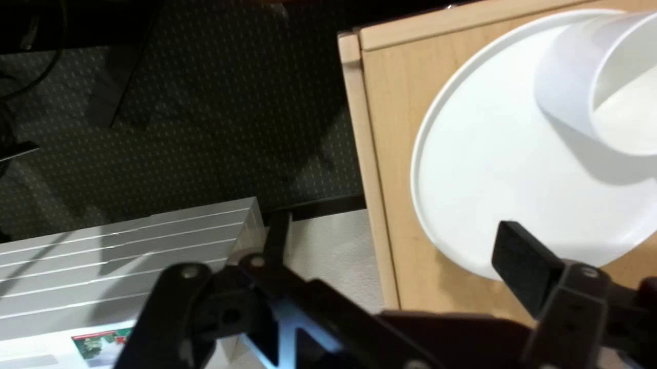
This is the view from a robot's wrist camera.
What's the spatial distance between the plate seen at <503, 164> and the point at <152, 157>?
1.097 m
Let me check the distance from the point at <93, 80> to the point at <364, 219>.
0.885 m
From where this photo was taken, how far away is the plate seen at <503, 164>?
0.371 m
Where along the depth axis is the point at <568, 156>, counting from the camera?
0.365 m
Camera-wise, the point at <152, 157> or the point at <289, 22>, which is closer?
The point at <289, 22>
the depth at the point at <93, 80>?
1.097 m
depth of the point at <608, 331>
0.115 m
